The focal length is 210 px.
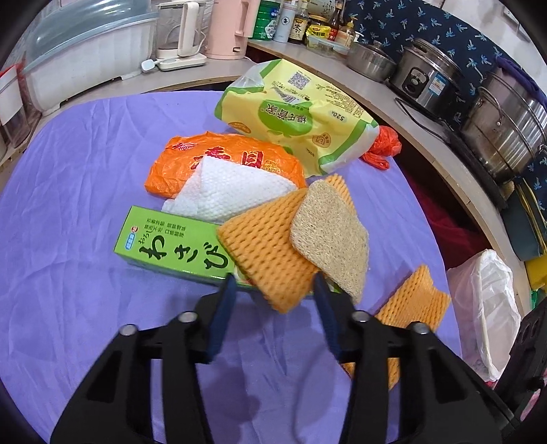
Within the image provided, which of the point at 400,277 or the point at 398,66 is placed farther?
the point at 398,66

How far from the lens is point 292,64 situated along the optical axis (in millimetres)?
204

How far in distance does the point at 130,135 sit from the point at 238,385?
29.1cm

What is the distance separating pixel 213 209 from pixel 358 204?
0.164 meters

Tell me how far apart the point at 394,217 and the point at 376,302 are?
121 mm

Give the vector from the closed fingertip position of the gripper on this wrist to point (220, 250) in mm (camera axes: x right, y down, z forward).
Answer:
(-35, -16, 3)

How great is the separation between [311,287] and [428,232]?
24.0 centimetres

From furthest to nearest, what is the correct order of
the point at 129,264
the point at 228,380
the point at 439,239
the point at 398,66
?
1. the point at 398,66
2. the point at 439,239
3. the point at 129,264
4. the point at 228,380

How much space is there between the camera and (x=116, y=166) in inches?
6.99

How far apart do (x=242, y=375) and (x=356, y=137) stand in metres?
0.213

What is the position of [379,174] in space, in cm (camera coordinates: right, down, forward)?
(15.7, -7.1, 28.0)

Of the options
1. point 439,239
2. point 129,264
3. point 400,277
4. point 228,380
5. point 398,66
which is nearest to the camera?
point 228,380

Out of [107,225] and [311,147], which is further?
[311,147]

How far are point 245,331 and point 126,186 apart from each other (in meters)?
0.172

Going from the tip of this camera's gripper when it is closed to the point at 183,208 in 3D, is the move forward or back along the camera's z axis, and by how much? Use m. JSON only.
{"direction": "forward", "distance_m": 0.020}

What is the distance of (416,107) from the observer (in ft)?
1.719

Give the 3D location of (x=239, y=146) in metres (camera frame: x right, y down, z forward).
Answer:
(-0.033, -0.072, 0.190)

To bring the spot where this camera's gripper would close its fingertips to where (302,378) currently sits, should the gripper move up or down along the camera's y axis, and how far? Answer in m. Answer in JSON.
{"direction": "down", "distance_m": 0.080}

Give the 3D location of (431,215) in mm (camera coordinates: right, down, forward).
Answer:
(382, -15, 407)

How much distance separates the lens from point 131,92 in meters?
0.324

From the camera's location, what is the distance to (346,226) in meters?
0.153

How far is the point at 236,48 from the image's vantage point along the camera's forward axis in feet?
1.639

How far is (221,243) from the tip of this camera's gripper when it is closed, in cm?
4.1

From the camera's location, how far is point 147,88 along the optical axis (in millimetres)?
339

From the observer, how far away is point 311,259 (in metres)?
0.123

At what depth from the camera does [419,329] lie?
0.061m

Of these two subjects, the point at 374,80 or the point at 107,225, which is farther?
the point at 374,80
